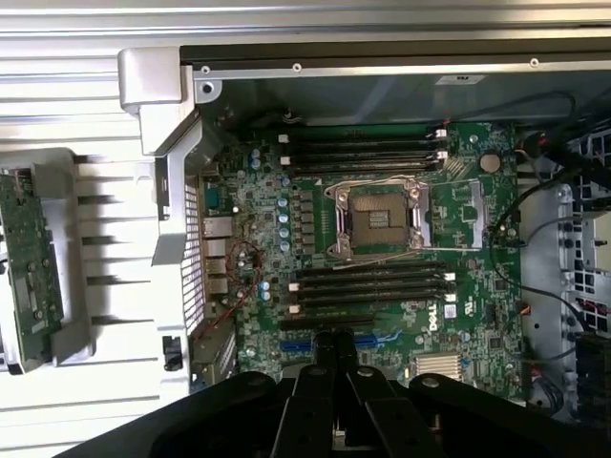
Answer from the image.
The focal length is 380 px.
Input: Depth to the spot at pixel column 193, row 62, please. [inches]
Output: Maybe 8.0 inches.
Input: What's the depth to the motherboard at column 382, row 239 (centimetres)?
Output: The camera is 36.2 centimetres from the motherboard at column 382, row 239.
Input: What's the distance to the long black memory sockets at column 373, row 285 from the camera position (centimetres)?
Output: It's 36.2 centimetres away.
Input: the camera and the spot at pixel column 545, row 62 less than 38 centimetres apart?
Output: Yes.
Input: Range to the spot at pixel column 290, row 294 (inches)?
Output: I'd say 13.8 inches.
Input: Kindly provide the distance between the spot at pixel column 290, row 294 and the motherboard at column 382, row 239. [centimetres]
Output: That's roughly 10.2 centimetres.
